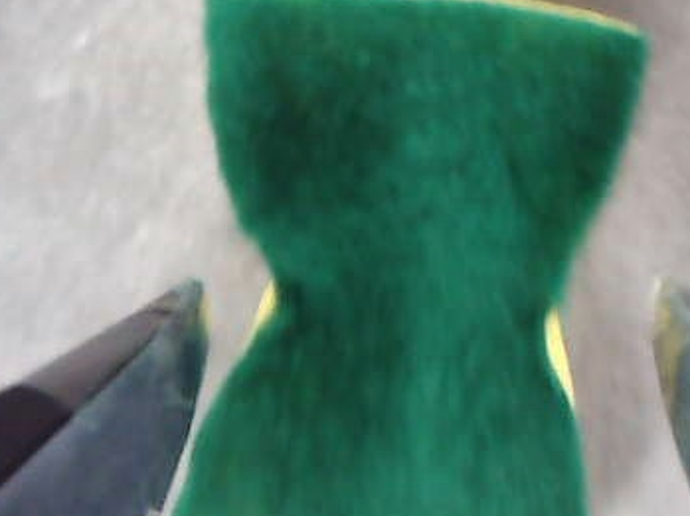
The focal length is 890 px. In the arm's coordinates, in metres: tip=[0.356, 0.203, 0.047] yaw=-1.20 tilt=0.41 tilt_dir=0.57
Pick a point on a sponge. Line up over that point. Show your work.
Sponge: pixel (420, 135)
Going straight down, the gripper lands at: (432, 304)
Offset right in the picture: about -0.001 m
Offset up in the picture: about 0.025 m
Picture right, in the arm's axes = (cos(yaw), sin(yaw)) = (cos(-1.20), sin(-1.20)) = (0.362, -0.932)
Picture up, in the arm's axes = (-sin(yaw), cos(yaw)) = (0.932, 0.362)
Move = offset right * picture right + offset up * picture up = -0.001 * (0.362, -0.932) + 0.025 * (0.932, 0.362) = (0.023, 0.010) m
Target = tip + move = (0.356, 0.203) + (0.023, 0.010) = (0.379, 0.213) m
Length of the move = sqrt(0.023^2 + 0.010^2) = 0.025 m
Lined up before moving (within 0.02 m)? 0.025 >= 0.02, so no
